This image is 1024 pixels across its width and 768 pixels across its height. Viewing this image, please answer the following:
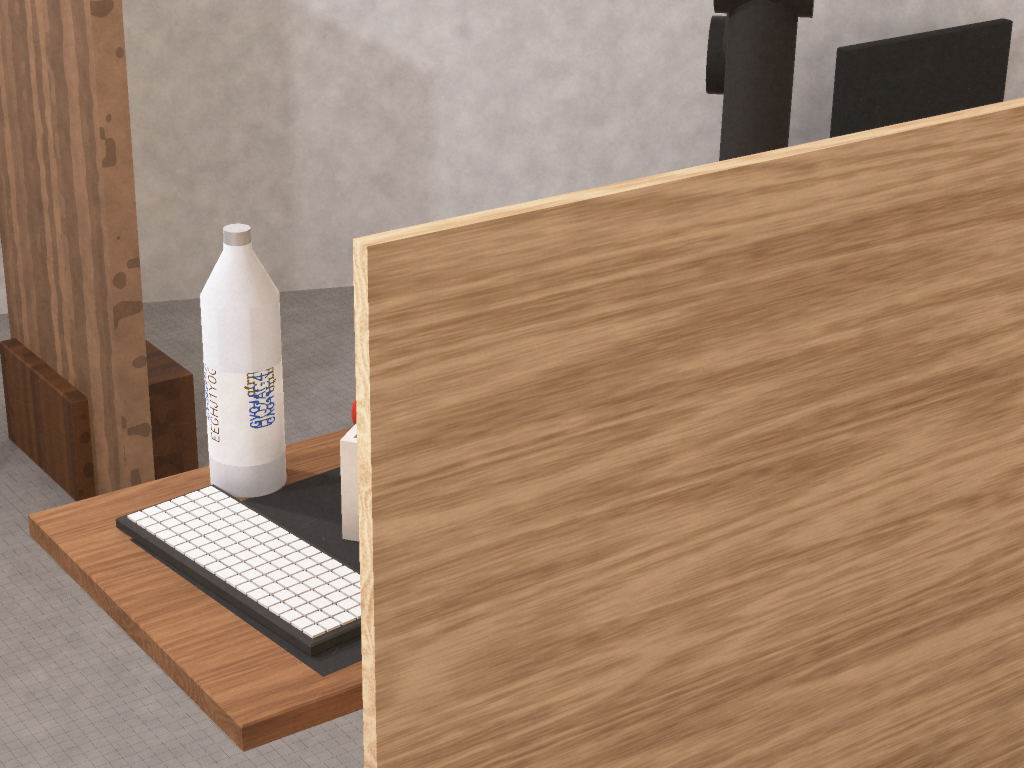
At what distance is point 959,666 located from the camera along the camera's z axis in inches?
77.59

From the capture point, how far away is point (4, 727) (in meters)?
3.271

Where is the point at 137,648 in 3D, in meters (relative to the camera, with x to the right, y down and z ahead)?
(-0.682, 0.482, 3.508)

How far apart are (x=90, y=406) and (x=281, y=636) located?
2118 millimetres

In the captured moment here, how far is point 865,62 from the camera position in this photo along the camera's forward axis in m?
4.974

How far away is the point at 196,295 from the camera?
511.8 centimetres

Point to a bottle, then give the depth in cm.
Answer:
[243, 371], 214.6 cm

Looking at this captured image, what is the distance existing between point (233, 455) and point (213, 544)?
0.149 metres

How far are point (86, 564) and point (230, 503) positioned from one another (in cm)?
18.0

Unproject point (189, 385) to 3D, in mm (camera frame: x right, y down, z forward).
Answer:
(-682, 3, 4073)

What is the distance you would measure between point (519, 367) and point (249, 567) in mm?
641

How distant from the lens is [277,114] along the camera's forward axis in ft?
16.338

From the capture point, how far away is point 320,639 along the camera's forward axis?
1900mm

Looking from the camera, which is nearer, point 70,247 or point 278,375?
point 278,375

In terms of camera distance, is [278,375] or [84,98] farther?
[84,98]

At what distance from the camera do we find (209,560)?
6.684ft

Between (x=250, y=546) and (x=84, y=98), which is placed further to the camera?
(x=84, y=98)

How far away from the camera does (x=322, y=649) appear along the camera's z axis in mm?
1902
